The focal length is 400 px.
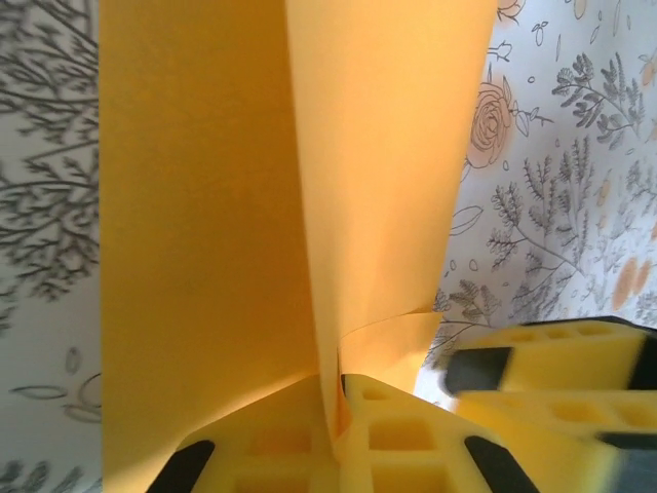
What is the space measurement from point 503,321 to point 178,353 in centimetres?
14.0

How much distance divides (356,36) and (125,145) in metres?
0.055

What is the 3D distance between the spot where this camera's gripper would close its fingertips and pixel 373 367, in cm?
3.0

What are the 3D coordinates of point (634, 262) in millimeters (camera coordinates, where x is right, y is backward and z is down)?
(211, -276, 11)

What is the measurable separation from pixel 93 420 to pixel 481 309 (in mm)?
133

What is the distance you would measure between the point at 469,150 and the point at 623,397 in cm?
7.8

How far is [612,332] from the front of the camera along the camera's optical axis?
138mm

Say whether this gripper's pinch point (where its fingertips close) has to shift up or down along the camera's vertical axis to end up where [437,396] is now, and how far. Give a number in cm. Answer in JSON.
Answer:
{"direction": "down", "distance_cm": 2.4}

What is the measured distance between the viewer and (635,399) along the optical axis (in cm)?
9.6

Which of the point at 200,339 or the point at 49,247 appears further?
the point at 200,339

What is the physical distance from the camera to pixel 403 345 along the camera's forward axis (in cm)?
13.0

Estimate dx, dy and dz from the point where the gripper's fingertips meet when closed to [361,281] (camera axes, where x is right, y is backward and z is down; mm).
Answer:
(6, -16, -25)

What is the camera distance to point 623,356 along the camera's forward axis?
0.131 meters

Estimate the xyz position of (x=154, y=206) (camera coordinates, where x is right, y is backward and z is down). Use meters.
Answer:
(-0.032, -0.072, -0.007)

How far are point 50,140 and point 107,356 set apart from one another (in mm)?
39

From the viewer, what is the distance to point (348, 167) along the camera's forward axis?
9.7cm

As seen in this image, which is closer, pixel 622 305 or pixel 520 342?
pixel 520 342

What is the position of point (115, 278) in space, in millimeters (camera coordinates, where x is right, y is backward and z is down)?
(-39, -71, 6)

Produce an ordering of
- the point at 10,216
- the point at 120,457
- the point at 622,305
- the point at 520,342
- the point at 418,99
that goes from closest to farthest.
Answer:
the point at 10,216 < the point at 120,457 < the point at 418,99 < the point at 520,342 < the point at 622,305

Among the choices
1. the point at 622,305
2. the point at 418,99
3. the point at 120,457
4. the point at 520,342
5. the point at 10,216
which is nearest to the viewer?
the point at 10,216

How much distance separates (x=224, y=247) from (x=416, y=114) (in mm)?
62

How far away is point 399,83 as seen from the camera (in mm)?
100

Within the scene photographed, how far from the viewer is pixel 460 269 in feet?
0.460

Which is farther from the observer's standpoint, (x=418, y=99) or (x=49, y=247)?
(x=418, y=99)

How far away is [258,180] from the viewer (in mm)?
83

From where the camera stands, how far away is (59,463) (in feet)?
0.241

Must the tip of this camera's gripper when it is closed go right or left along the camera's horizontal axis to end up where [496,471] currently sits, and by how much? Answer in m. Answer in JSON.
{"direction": "right", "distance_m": 0.021}
